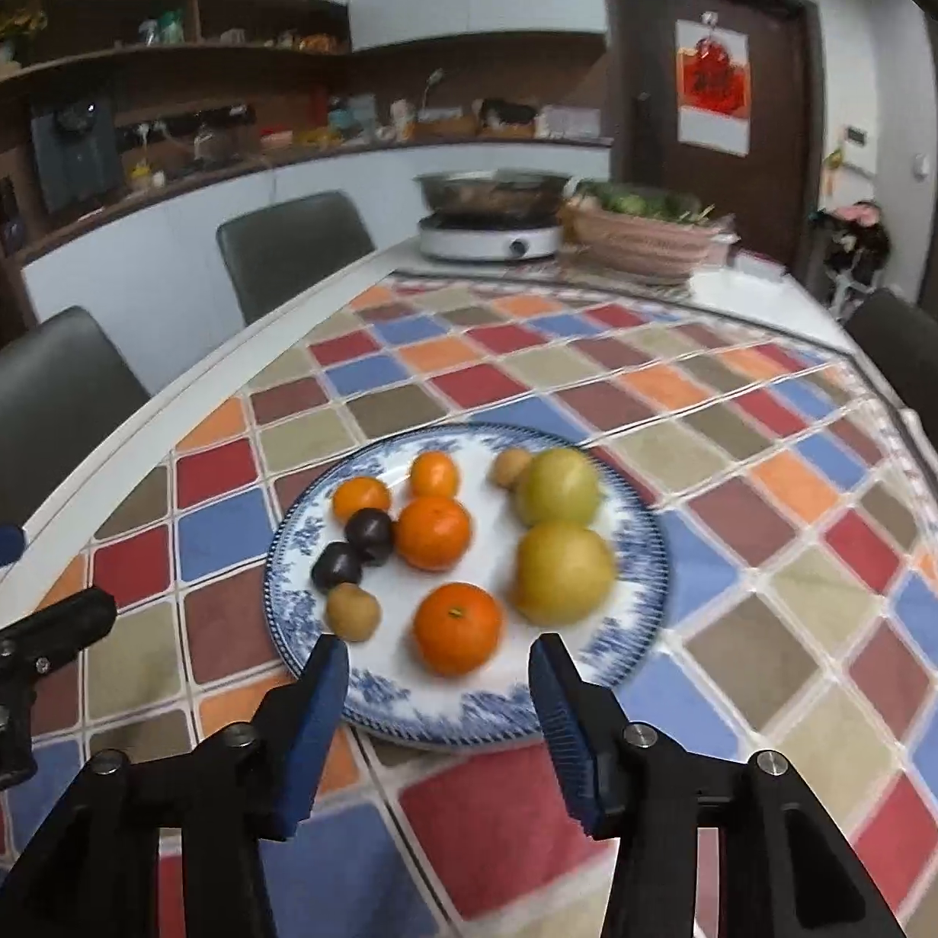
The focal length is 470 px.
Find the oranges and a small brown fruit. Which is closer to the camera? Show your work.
Oranges: at (456, 627), depth: about 19.0 cm
Small brown fruit: at (353, 610), depth: about 21.1 cm
Depths: 19.0 < 21.1
Closer: oranges
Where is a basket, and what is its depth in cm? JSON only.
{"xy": [645, 238], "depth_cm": 51.8}
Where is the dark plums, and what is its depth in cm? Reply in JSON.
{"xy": [369, 534], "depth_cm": 23.9}
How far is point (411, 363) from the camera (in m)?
0.429
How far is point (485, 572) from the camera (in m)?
0.246
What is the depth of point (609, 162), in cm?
128.8
